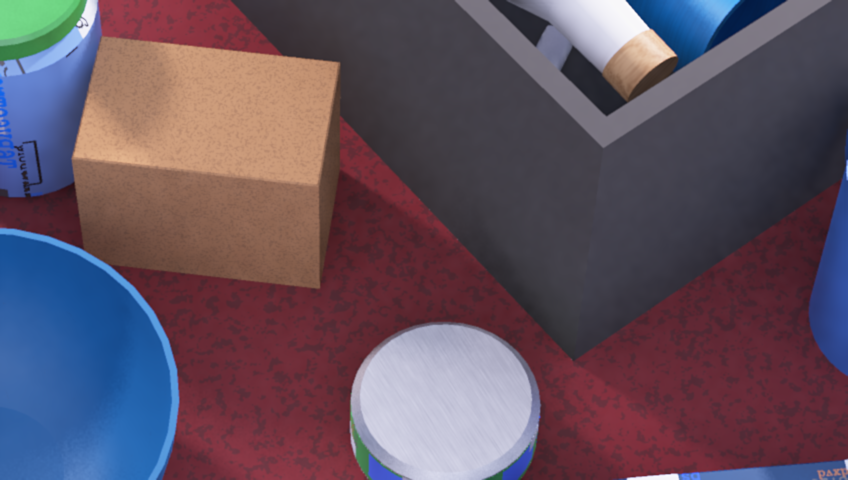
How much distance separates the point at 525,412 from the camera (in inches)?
47.61

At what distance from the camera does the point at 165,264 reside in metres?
1.282

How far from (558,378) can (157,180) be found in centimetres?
20.8

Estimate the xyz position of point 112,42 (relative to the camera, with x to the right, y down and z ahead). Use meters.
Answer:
(-0.144, -0.092, 1.256)

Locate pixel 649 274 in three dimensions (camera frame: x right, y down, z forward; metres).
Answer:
(0.104, 0.016, 1.253)

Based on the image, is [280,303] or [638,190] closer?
[638,190]

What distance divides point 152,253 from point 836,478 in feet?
1.100

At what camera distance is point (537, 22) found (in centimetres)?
137.5

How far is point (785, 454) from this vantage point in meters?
1.241

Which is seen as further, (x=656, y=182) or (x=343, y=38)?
(x=343, y=38)

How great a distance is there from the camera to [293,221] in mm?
1239

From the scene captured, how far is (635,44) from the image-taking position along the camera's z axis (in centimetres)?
119.4

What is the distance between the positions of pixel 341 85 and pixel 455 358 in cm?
17.0

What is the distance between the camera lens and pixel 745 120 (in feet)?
3.943

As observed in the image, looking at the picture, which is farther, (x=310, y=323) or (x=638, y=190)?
(x=310, y=323)

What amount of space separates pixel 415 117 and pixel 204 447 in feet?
0.599

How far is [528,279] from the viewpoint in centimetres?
125.9
